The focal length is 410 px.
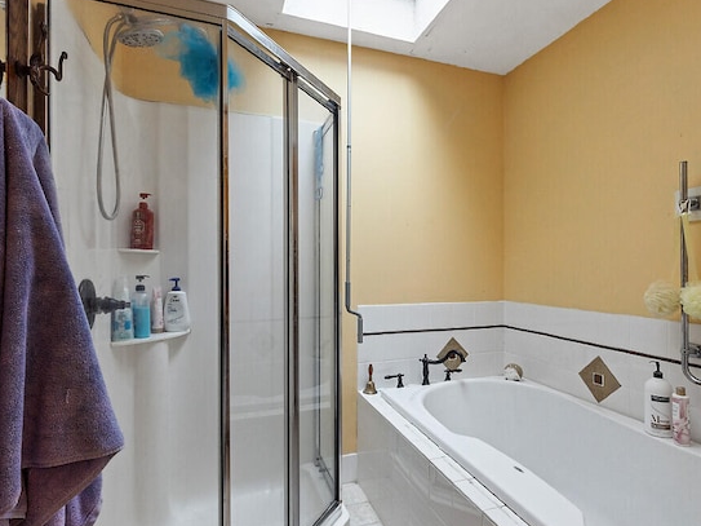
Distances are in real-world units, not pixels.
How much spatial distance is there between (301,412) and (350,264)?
0.75 meters

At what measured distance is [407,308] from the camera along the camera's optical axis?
7.15ft

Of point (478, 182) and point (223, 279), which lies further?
point (478, 182)

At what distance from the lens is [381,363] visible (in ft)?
6.99

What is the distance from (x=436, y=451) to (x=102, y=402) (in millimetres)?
1060

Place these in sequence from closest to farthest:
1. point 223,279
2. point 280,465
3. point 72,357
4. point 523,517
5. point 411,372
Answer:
point 72,357
point 523,517
point 223,279
point 280,465
point 411,372

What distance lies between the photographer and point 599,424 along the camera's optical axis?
159 cm

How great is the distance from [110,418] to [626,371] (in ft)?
5.75

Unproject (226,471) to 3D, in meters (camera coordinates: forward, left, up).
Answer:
(1.24, 0.36, -0.61)

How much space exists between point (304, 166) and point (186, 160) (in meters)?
0.45

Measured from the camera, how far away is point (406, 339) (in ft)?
7.13

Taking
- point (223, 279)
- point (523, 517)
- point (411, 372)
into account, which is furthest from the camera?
point (411, 372)

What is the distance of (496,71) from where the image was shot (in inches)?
91.8

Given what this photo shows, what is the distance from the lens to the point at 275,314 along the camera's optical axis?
1532 mm

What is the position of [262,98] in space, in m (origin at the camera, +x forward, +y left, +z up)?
(1.45, 0.30, 0.57)

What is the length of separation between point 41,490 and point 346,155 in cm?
168

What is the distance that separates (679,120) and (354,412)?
6.09ft

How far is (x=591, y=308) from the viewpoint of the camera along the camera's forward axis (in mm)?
1784

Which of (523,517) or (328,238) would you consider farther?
(328,238)

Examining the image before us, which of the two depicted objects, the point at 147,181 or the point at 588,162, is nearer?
the point at 147,181

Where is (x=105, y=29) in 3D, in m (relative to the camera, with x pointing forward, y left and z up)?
(1.10, 0.63, 0.61)

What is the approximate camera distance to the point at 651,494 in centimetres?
134

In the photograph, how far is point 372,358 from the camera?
2.12 meters
